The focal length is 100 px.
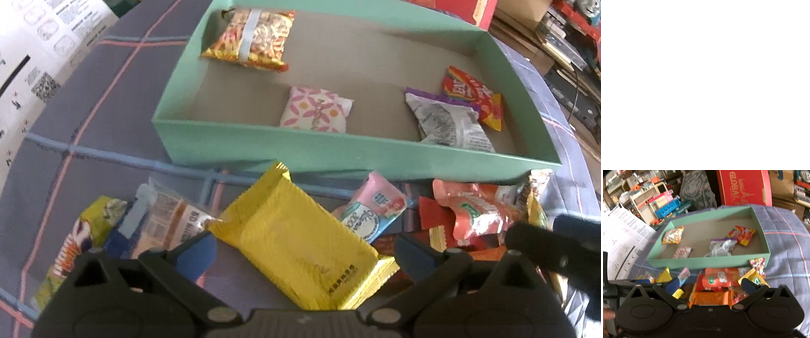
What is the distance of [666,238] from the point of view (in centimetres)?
35.5

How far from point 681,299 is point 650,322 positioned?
210 millimetres

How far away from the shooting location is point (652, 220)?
0.854 metres

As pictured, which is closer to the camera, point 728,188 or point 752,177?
point 752,177

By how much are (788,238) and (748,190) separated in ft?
1.341

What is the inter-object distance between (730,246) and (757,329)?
0.810 ft

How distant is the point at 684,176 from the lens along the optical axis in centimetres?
94.9

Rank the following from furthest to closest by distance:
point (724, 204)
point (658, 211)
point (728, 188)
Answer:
point (658, 211) → point (724, 204) → point (728, 188)

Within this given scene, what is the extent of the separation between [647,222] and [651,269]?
747mm

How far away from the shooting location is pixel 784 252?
0.717 feet

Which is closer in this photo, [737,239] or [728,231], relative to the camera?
[737,239]

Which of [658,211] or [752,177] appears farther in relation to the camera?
[658,211]

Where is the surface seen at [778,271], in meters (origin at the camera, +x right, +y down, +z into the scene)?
(0.173, 0.043, 0.197)

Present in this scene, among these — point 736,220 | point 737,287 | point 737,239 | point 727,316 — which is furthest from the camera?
point 736,220

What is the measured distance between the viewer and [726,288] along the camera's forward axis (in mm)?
214

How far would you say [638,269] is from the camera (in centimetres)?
36.6

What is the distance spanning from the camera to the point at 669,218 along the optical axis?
2.590ft

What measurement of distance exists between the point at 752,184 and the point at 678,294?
2.189 ft

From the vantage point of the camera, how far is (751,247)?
0.869 ft

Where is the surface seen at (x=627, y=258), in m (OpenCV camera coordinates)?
(-0.511, 0.025, 0.431)

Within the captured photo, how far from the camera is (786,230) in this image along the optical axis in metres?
0.265

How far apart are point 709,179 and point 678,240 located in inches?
28.47

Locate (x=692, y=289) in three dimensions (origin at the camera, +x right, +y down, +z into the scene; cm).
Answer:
(-4.3, 8.7, 22.7)
